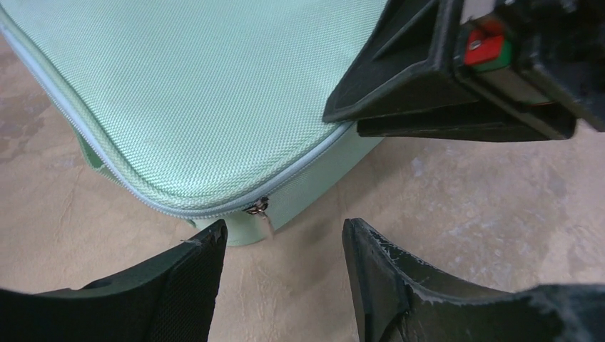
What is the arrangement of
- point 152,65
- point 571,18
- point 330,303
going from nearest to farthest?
point 571,18 → point 152,65 → point 330,303

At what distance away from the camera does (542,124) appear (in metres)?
0.091

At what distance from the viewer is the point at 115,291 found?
67mm

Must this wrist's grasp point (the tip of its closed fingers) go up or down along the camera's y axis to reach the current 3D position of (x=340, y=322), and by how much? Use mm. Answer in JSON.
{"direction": "down", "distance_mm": 65}

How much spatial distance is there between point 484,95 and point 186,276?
0.103 meters

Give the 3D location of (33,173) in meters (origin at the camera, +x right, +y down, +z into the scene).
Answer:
(-0.221, 0.000, 0.245)

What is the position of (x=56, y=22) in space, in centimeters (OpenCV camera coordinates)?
(-13.8, -8.3, 16.7)

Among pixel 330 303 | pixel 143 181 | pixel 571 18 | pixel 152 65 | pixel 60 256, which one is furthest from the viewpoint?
pixel 60 256

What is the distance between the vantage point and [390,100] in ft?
0.332

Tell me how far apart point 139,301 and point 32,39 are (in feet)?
0.561

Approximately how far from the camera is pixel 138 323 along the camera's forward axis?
0.229ft

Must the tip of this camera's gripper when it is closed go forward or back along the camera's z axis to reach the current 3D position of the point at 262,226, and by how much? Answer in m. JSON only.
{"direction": "forward", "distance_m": 0.045}

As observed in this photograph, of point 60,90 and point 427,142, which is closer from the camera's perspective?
point 60,90

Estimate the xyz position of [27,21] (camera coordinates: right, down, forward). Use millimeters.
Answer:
(-152, -83, 165)

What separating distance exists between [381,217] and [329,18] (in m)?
0.133

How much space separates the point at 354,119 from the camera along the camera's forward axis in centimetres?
13.3

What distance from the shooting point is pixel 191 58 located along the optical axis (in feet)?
0.539

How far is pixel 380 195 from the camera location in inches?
8.69

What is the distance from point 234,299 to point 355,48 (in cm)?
17.0

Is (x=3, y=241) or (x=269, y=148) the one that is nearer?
(x=269, y=148)

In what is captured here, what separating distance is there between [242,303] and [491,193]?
18.7 cm

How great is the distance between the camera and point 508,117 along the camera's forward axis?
99 millimetres

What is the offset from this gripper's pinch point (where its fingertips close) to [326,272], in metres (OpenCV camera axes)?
(0.020, 0.039, 0.050)

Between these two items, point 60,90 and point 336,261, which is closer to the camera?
point 60,90

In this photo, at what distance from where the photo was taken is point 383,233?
20.8 centimetres

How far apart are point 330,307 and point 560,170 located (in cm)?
19.4

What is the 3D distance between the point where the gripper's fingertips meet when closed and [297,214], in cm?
6.7
